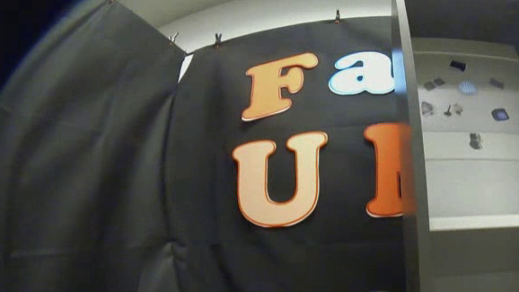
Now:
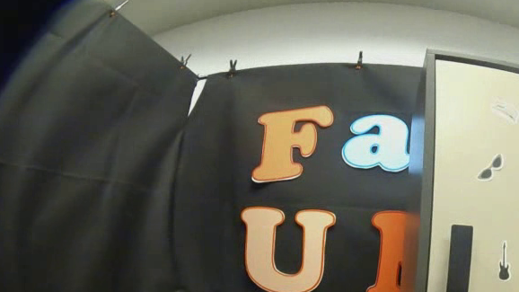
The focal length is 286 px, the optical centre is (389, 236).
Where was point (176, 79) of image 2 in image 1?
[166, 52]
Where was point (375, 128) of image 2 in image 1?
[359, 63]
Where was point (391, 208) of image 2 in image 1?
[382, 122]
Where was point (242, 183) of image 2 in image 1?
[232, 126]
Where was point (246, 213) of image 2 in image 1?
[237, 151]
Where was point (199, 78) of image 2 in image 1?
[188, 54]
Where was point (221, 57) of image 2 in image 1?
[208, 35]
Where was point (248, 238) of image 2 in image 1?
[240, 175]
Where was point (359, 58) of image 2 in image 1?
[337, 15]
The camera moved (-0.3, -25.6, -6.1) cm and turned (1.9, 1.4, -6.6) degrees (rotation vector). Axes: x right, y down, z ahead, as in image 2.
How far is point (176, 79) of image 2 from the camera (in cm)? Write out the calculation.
Match in image 1: (166, 52)
Lens distortion: too large to triangulate
Estimated depth ~ 73.2 cm
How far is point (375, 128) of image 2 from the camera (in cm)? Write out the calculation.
Match in image 1: (359, 63)
Lens distortion: too large to triangulate
Estimated depth ~ 93.6 cm
